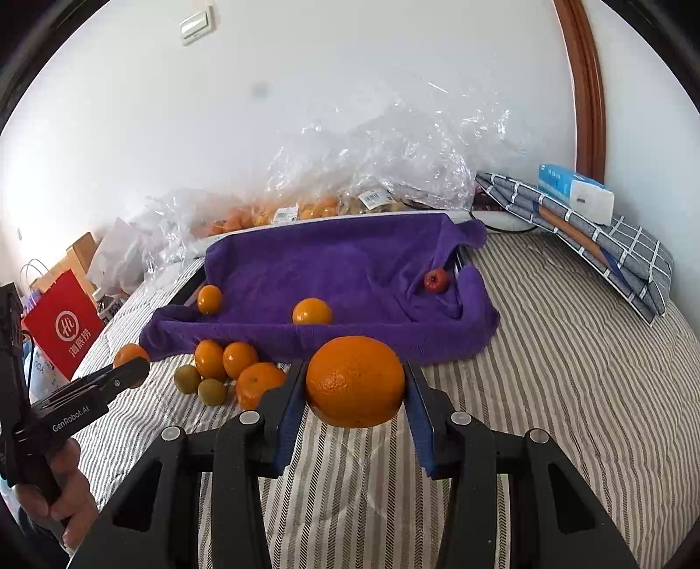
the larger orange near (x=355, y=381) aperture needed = 4 cm
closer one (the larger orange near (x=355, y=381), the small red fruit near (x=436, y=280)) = The larger orange
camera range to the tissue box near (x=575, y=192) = 26 cm
